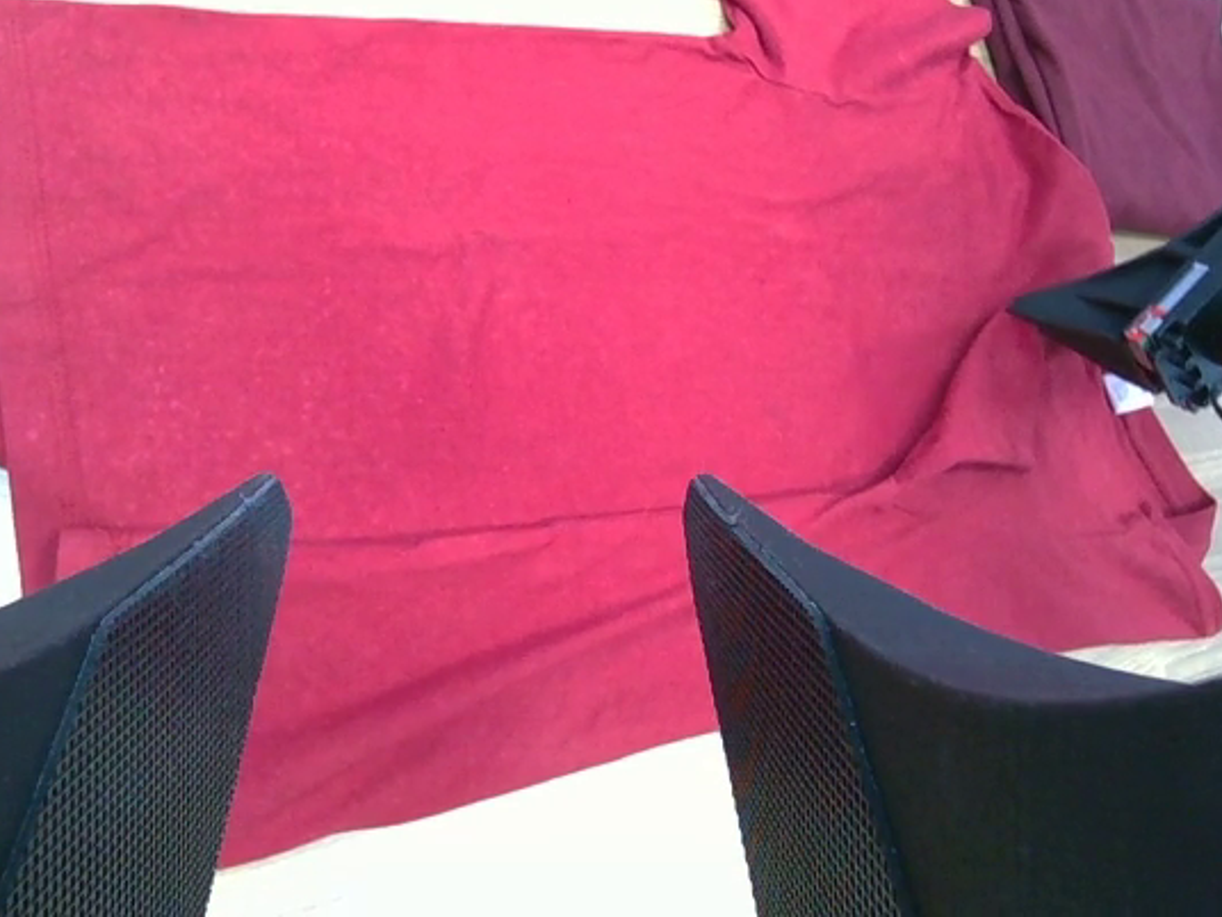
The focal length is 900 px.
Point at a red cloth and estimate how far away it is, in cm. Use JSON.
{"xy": [475, 279], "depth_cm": 42.8}
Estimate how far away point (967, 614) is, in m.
0.477
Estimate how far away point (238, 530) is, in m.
0.124
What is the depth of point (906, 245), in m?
0.536
